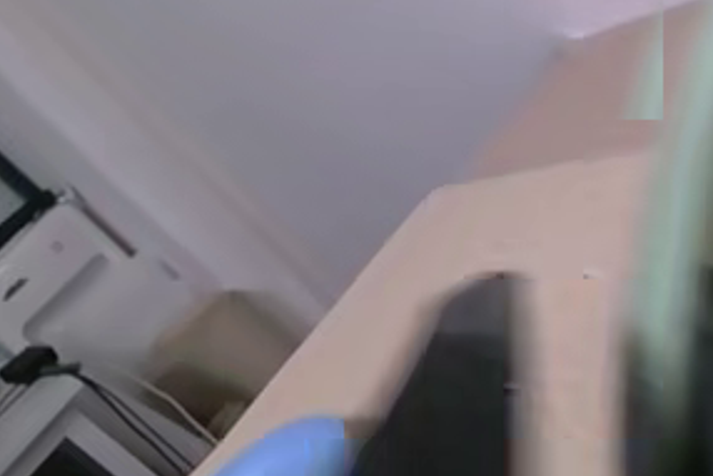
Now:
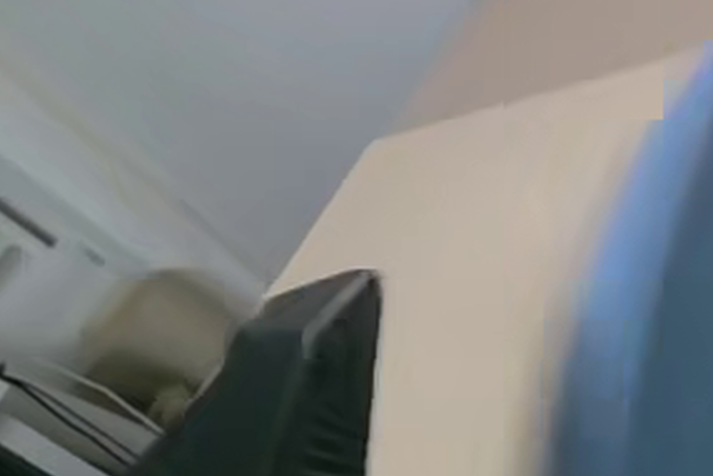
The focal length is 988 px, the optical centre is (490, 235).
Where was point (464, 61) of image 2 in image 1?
[523, 124]
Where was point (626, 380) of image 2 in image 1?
moved
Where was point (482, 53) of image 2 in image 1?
[539, 119]
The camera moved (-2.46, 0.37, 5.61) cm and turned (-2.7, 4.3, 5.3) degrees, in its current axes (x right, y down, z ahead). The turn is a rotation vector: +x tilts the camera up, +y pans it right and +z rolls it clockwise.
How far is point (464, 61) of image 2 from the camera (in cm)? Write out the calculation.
In image 1: (523, 124)
Lens distortion: small
Without the rotation = (523, 124) rotated by (2.7, -4.3, -5.3) degrees = (436, 77)
Disparity in x = 436 - 464 = -28 px
Pixels from centre = 436 - 490 = -54 px
Depth = (focal length × move right - pixels from centre × move ahead) / disparity = (988 × (-2.46) - (-54) × 5.61) / (-28) = (-2430.48 - (-302.94)) / (-28) = -2127.54 / (-28) = 76.0 cm
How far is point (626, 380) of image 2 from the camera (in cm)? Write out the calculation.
In image 1: it moved, so can't triangulate
Depth ≈ 9.8 cm
